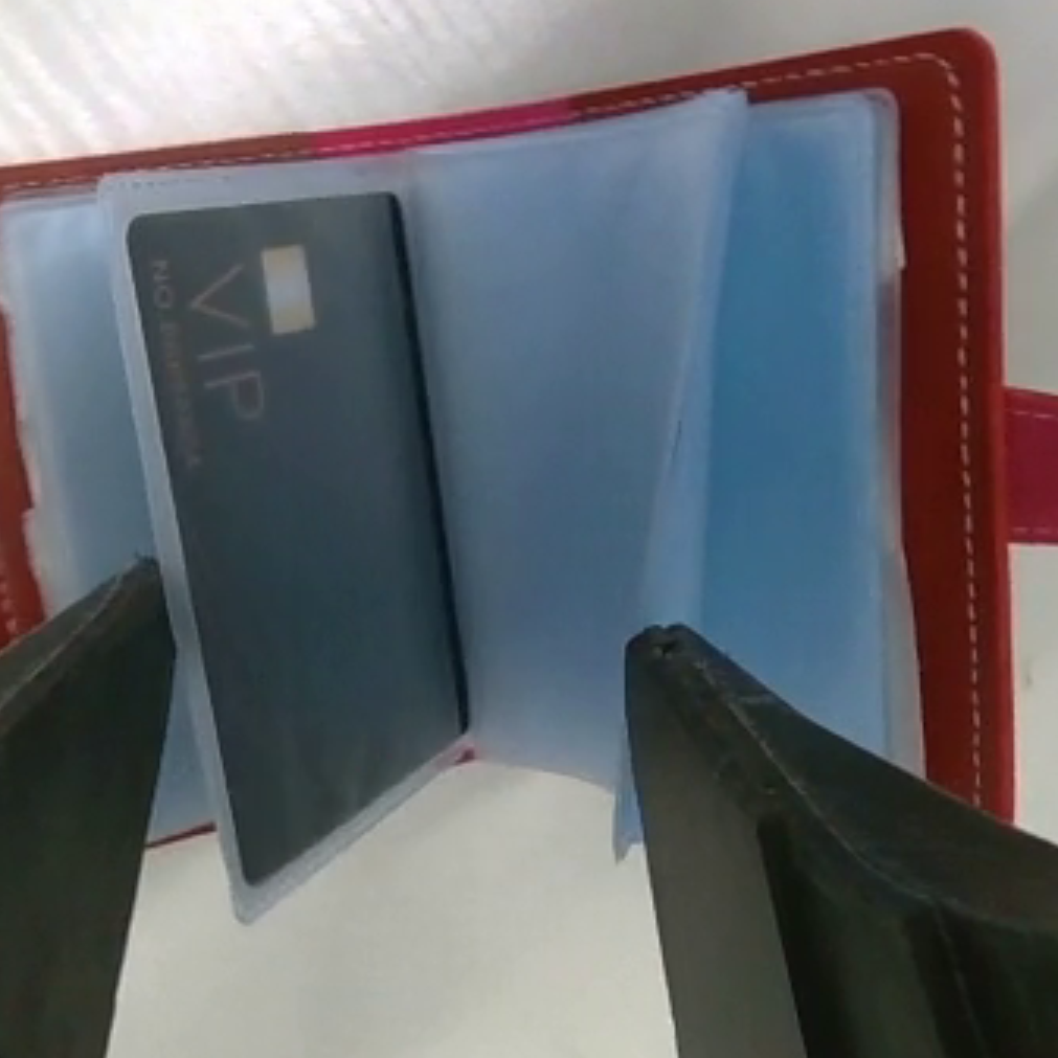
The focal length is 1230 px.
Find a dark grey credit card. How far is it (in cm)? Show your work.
Pixel: (277, 309)
Opposite edges: (260, 206), (357, 811)
Apparent size = sqrt((357 - 260)^2 + (811 - 206)^2) = 613 px
True size: about 8.1 cm
Distance from the camera = focal length * true size / apparent size = 1230 * 8.1 / 613 = 16.3 cm
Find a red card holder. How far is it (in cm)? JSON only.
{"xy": [940, 83], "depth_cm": 13.6}
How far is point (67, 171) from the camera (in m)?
0.174
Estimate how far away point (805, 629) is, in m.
0.156
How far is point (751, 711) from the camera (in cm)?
10.9
